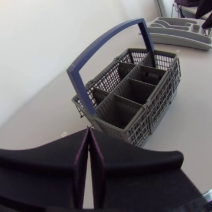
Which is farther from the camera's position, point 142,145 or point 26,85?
point 26,85

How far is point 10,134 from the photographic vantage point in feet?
1.587

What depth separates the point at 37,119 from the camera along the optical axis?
19.04 inches

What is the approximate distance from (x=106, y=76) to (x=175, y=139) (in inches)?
8.75

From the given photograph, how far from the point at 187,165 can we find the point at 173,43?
0.488m

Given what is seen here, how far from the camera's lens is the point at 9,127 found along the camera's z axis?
52.0 cm

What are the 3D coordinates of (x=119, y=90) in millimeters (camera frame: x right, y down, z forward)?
(27, -31, 266)

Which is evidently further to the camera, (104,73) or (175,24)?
(175,24)

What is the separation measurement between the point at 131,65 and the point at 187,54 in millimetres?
305

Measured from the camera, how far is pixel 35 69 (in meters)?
0.593

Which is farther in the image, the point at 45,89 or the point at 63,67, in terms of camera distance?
the point at 63,67

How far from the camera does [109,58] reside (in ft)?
1.979

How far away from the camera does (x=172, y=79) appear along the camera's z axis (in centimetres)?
26.1

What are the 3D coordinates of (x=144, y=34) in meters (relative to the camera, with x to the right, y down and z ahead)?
(0.095, -0.163, 0.270)

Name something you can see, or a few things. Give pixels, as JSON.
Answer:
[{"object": "basket", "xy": [132, 97]}, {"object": "organizer", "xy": [179, 29]}]

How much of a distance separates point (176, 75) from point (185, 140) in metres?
0.145

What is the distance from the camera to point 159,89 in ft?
0.733

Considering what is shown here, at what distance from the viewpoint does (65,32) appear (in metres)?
0.618
